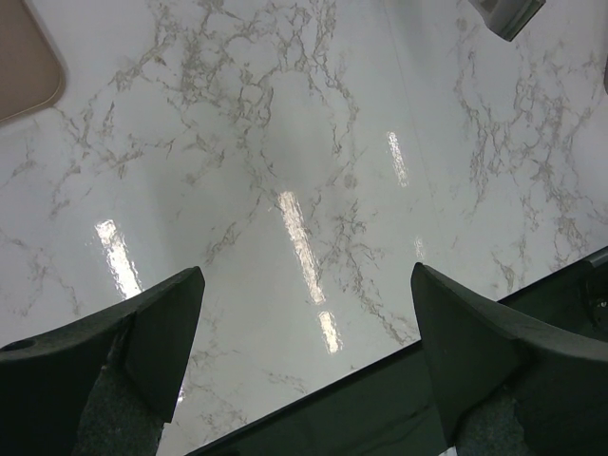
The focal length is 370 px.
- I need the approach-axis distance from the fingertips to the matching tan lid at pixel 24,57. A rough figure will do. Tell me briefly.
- Approximately 162 millimeters.
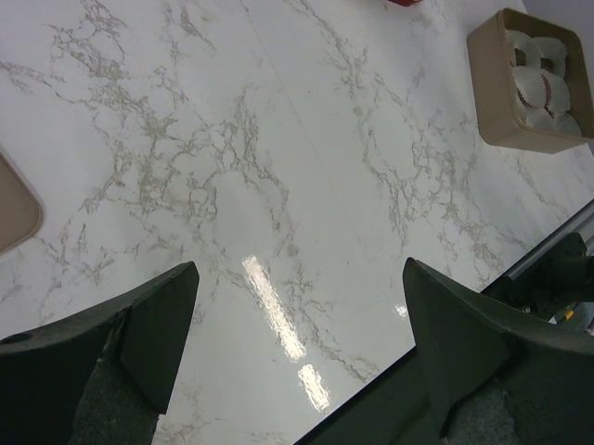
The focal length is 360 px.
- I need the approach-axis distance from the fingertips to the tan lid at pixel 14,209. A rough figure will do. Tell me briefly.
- Approximately 114 millimeters.
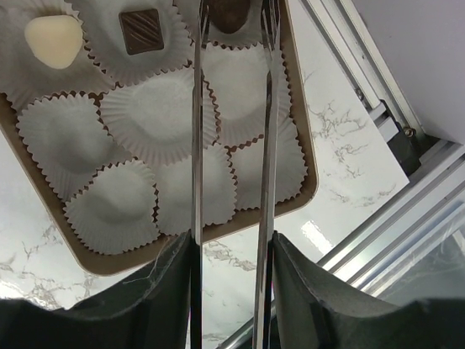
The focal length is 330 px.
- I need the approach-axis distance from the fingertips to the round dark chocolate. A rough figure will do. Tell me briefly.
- Approximately 159 millimeters.
